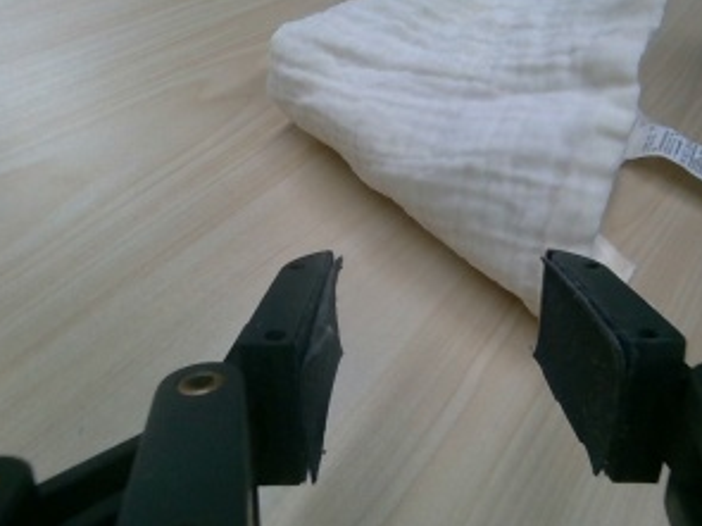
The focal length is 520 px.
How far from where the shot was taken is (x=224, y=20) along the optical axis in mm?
278

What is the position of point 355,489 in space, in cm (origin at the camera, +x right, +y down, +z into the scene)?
(0.2, 6.6, 15.1)

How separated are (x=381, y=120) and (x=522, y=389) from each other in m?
0.112

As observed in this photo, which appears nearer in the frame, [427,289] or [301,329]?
[301,329]

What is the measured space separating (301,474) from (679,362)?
55 mm

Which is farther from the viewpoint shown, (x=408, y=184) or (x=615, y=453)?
(x=408, y=184)

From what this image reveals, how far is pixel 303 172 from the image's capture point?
8.66 inches

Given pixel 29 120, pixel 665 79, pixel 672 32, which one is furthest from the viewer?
pixel 672 32

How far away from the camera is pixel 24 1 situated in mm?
265

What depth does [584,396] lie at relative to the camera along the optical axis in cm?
7.9

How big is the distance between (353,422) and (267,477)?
8.9cm

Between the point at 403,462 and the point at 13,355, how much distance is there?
0.121m

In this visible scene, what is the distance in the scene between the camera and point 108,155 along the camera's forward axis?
0.212 meters

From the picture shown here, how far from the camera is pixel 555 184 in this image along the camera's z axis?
0.176 metres

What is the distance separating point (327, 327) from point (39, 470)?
4.23 inches

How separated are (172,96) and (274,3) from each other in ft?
0.327

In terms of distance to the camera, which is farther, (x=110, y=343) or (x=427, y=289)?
(x=427, y=289)

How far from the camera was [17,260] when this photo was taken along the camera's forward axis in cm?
18.0

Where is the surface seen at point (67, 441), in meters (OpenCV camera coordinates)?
(-0.079, 0.050, 0.150)

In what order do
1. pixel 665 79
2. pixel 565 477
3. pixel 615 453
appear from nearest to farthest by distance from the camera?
pixel 615 453 < pixel 565 477 < pixel 665 79

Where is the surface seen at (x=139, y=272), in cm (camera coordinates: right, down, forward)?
(-7.2, 0.3, 18.3)

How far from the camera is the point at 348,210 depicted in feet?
0.692

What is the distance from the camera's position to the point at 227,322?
6.93 inches
